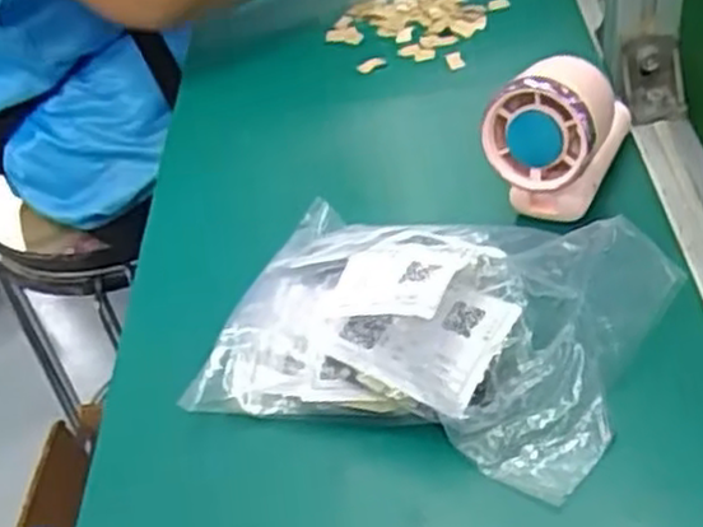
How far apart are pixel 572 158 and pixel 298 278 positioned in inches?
6.00

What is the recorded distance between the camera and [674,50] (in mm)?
575

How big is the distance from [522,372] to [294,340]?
0.359ft

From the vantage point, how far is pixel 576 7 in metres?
0.707

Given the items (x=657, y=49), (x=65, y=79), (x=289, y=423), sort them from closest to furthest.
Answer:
(x=289, y=423)
(x=657, y=49)
(x=65, y=79)

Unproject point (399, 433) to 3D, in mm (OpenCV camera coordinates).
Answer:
(22, 77, 406)

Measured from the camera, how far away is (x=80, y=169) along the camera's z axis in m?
0.883

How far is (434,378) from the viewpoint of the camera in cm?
39.5

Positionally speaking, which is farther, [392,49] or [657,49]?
[392,49]

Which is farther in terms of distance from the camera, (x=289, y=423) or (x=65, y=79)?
(x=65, y=79)

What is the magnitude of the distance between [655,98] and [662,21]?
0.049 m

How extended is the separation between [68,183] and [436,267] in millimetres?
591

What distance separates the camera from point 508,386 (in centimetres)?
39.2

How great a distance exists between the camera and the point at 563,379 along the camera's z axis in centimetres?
39.0

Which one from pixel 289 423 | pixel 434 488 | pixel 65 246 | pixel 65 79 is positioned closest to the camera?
pixel 434 488

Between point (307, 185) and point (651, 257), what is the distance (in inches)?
9.17

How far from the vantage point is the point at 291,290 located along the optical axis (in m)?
0.446

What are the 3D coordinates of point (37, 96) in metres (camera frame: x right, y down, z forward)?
(-0.276, -0.146, 0.858)

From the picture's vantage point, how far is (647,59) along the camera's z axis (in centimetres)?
57.6

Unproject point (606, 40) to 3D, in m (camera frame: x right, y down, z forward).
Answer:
(0.170, -0.148, 0.605)

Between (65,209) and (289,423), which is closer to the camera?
(289,423)

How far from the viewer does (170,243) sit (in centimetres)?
54.8

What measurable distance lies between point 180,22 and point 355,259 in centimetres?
39.0
